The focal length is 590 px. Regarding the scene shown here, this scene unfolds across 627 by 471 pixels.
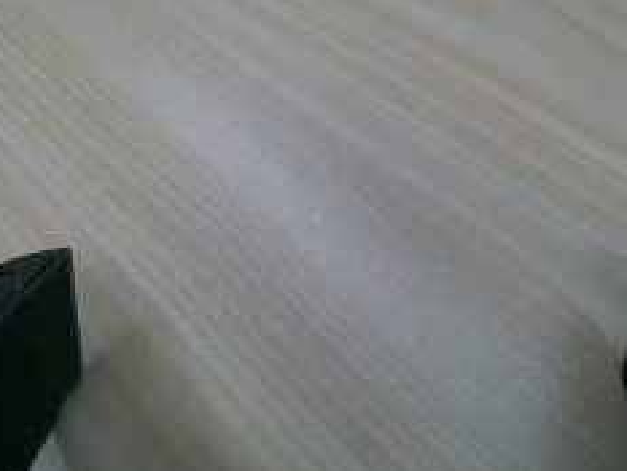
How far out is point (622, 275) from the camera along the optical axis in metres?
0.107

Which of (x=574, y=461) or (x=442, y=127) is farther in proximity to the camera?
(x=442, y=127)

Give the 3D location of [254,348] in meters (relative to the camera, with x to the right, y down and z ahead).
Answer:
(-0.010, 0.019, 0.099)

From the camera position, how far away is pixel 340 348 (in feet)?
0.327

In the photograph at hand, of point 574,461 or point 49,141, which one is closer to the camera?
point 574,461

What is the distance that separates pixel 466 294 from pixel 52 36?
0.348ft

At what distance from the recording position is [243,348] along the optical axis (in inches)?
3.91

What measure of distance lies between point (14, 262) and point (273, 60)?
0.075 metres

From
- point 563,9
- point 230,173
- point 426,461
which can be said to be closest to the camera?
point 426,461

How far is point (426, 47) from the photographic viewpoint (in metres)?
0.131

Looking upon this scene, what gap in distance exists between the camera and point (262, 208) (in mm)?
111

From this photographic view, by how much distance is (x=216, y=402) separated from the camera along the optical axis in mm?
95

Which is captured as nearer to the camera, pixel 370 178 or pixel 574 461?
pixel 574 461

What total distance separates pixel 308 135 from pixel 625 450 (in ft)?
0.256

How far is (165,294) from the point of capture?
103 mm

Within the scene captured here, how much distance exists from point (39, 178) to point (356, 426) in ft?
0.250

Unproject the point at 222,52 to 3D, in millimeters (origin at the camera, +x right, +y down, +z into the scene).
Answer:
(-20, -41, 129)

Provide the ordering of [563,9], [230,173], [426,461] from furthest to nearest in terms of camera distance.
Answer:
[563,9], [230,173], [426,461]

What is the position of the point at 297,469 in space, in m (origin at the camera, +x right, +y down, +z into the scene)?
(-0.003, 0.036, 0.091)

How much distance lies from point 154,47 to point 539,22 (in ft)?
0.289

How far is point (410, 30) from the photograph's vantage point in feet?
0.438

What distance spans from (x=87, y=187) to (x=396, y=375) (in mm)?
68

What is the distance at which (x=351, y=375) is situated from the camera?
0.098 metres
